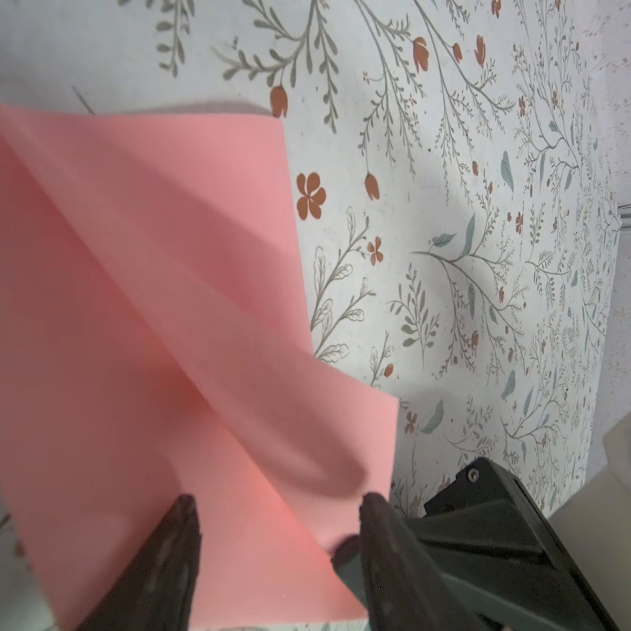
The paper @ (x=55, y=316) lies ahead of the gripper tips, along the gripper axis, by 1.2 cm.
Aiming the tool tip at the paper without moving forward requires 5.2 cm left and 5.0 cm up.
